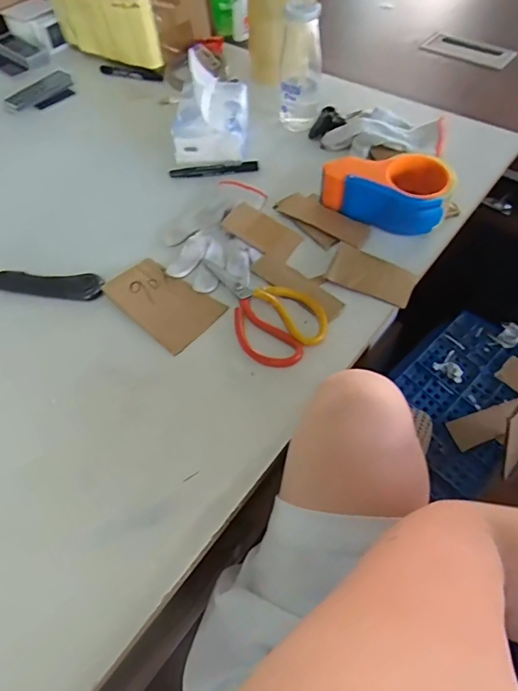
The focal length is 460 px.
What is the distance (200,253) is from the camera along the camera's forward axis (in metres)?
0.576

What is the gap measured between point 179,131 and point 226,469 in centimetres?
47.8

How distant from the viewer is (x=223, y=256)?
57.2 centimetres

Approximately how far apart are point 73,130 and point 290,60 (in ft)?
1.231

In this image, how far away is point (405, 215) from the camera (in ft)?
1.831

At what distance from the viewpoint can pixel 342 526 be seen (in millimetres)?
371

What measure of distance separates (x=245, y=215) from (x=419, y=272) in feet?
0.770

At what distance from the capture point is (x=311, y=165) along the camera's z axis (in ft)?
2.320

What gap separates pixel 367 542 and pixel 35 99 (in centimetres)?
89.0

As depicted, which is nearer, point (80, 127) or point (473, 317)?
point (80, 127)

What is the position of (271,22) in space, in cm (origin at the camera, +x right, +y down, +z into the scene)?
(2.0, -51.5, 74.0)

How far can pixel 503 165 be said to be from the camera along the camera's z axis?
70.1 centimetres

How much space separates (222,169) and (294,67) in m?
0.189

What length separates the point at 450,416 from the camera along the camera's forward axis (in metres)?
0.875

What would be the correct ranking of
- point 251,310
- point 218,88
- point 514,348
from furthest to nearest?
point 514,348 > point 218,88 > point 251,310

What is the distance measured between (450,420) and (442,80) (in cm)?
62.8

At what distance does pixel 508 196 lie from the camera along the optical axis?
2.566 feet

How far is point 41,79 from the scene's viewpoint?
854mm

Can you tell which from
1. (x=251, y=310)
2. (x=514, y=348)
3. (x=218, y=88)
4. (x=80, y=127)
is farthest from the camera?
(x=514, y=348)

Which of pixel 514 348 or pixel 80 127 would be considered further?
pixel 514 348

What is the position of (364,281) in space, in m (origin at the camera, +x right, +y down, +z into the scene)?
(0.124, -0.075, 0.543)

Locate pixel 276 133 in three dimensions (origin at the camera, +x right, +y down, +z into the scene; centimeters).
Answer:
(2.8, -33.8, 73.9)

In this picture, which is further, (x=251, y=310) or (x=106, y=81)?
(x=106, y=81)
